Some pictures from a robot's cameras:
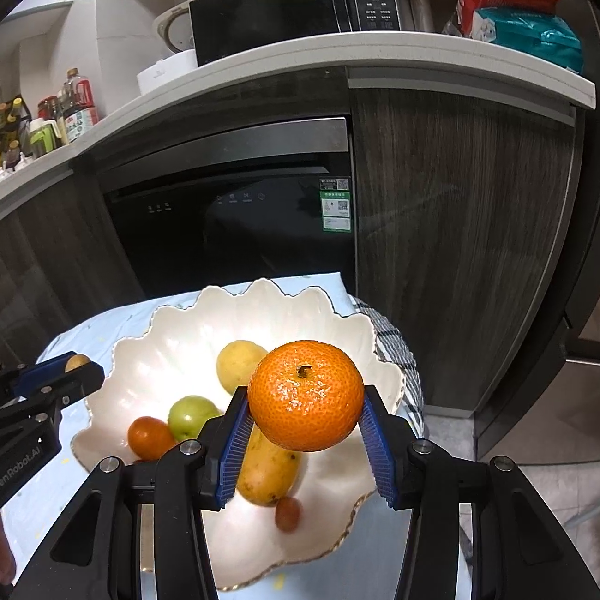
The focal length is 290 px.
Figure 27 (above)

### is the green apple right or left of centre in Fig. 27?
left

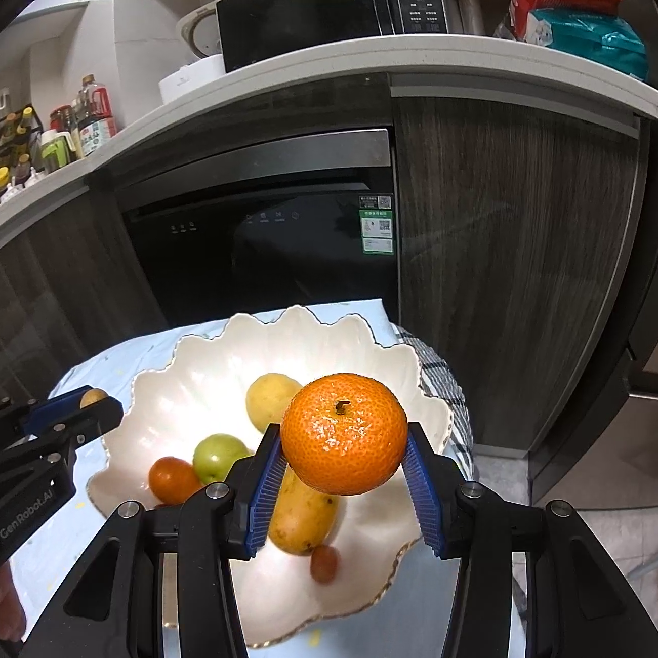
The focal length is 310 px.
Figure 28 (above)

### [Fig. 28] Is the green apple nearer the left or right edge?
left

